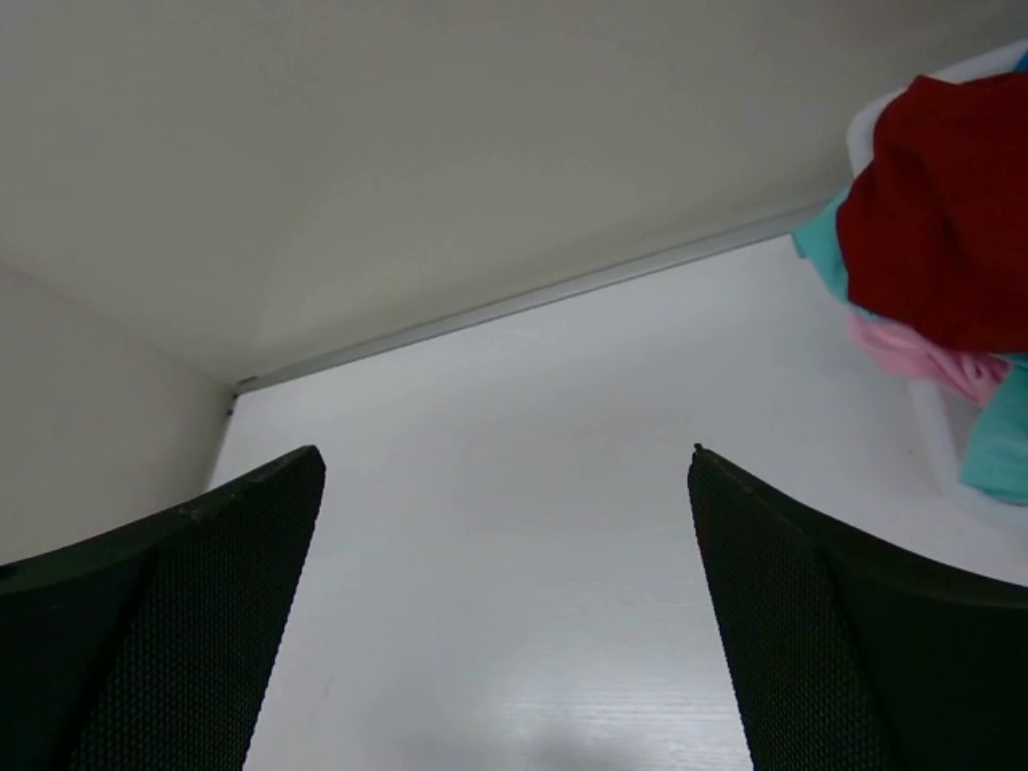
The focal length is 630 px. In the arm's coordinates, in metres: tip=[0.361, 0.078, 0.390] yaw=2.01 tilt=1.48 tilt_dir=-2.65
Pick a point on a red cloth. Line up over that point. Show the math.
Red cloth: pixel (934, 217)
Spot straight below the gripper: (811, 684)
Error right in the picture ≈ 0.149 m
Error up in the picture ≈ 0.218 m
Picture right, in the arm's axes = (cos(yaw), sin(yaw)) = (cos(2.01), sin(2.01)) = (-0.425, 0.905)
Picture up, in the arm's axes = (-sin(yaw), cos(yaw)) = (-0.905, -0.425)
Move = error right * picture right + error up * picture up = 0.149 * (-0.425, 0.905) + 0.218 * (-0.905, -0.425) = (-0.261, 0.042) m
Goal = tip + move = (0.361, 0.078) + (-0.261, 0.042) = (0.100, 0.120) m
Length of the move = sqrt((-0.261)^2 + 0.042^2) = 0.264 m
Lined up before the move (within 0.02 m)? 0.264 >= 0.02, so no
